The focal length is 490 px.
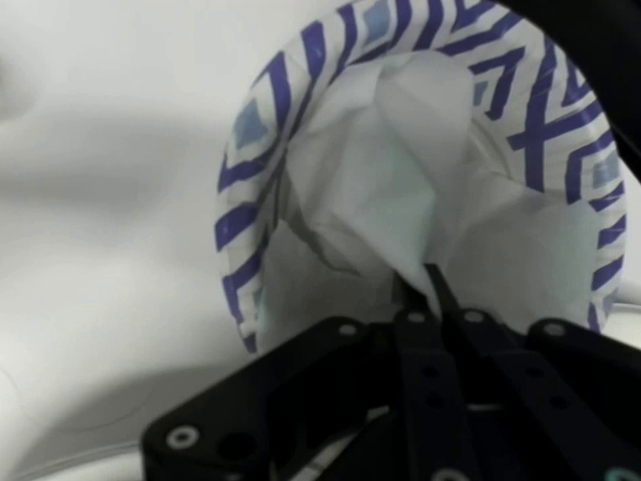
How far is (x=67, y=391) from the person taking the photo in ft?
0.51

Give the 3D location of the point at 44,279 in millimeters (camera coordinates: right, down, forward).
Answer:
(-87, 12, 155)

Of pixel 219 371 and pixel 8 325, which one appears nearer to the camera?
pixel 8 325

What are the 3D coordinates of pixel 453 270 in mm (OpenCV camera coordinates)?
(45, 10, 168)

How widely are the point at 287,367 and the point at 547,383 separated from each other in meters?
0.05

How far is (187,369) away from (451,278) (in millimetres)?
95

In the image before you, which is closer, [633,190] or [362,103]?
[362,103]

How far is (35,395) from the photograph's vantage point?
0.15 m

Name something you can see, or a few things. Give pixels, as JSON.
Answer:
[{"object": "paper towel", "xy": [362, 194]}, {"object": "striped plate", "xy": [553, 123]}]

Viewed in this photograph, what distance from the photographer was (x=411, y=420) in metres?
0.08

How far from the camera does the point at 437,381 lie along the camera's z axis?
3.72 inches

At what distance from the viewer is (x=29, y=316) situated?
6.03 inches

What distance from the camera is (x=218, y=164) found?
17.1 cm

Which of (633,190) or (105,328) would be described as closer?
(105,328)

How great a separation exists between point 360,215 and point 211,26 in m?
0.08

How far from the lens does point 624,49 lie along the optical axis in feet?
0.72

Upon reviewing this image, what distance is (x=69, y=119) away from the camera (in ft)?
0.51

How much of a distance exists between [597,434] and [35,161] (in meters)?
0.16
